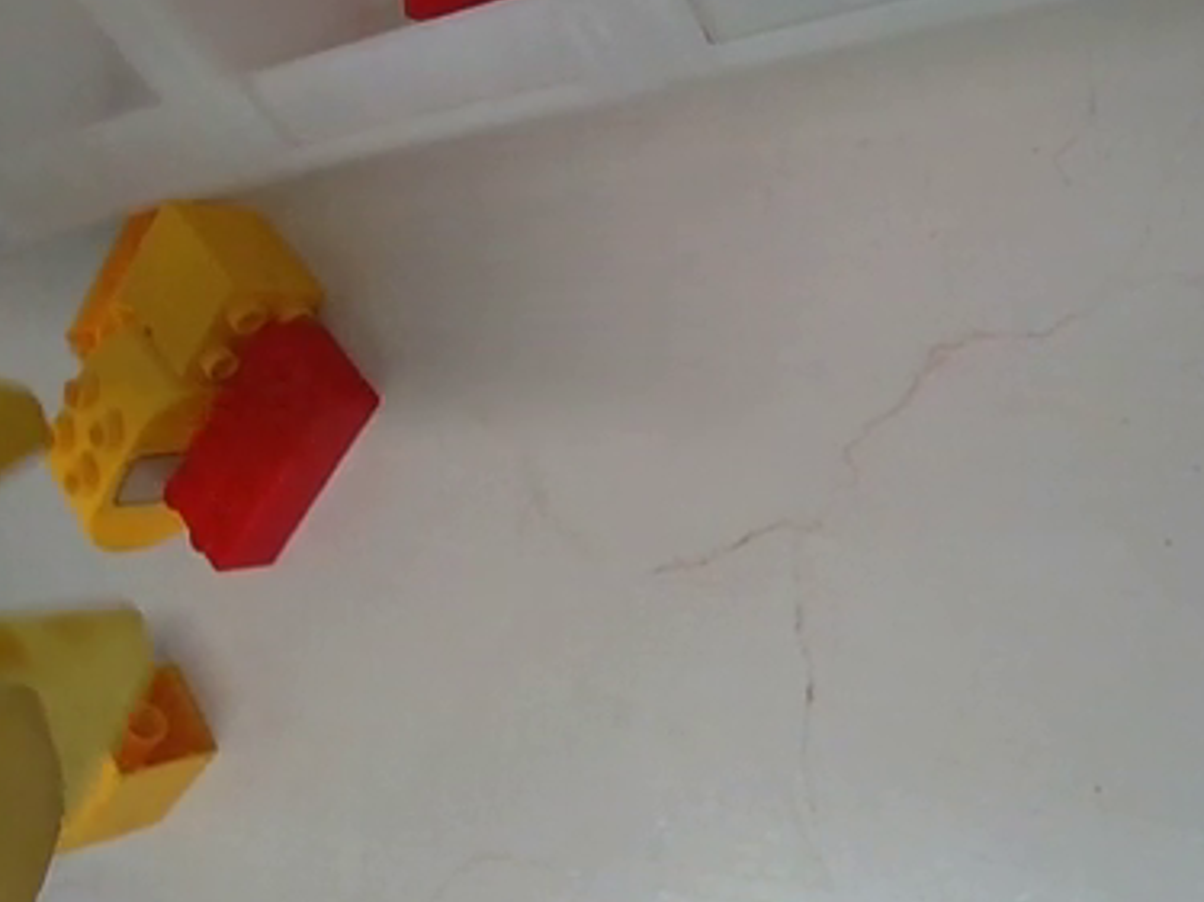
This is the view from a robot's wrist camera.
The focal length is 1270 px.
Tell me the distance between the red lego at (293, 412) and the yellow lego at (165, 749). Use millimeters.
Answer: about 112 millimeters
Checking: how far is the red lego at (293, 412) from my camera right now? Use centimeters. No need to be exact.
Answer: about 32 centimeters
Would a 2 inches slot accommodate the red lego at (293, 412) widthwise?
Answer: yes
